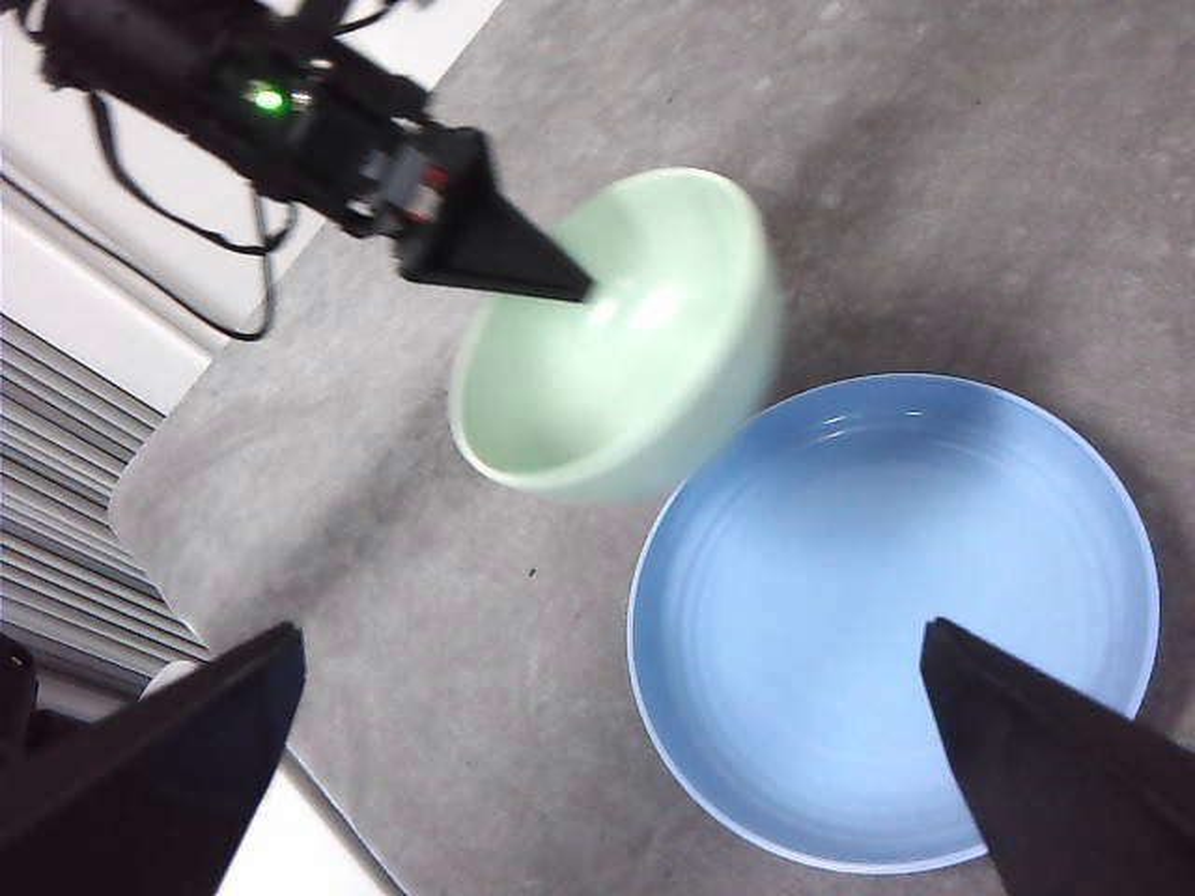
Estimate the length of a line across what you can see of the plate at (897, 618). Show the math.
Actual size ≈ 19.6 cm
Edge pixels: (691, 798), (1084, 439)
Size in the image = √((1084 − 691)² + (798 − 439)²) = 532 px
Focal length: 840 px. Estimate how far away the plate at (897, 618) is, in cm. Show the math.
Depth = focal length × actual size ÷ size in the image = 840 × 19.6 ÷ 532 = 30.9 cm
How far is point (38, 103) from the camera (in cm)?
110.2
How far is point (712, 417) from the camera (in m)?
0.304
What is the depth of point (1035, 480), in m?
0.327
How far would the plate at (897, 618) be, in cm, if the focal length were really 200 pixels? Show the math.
Depth = focal length × actual size ÷ size in the image = 200 × 19.6 ÷ 532 = 7.4 cm
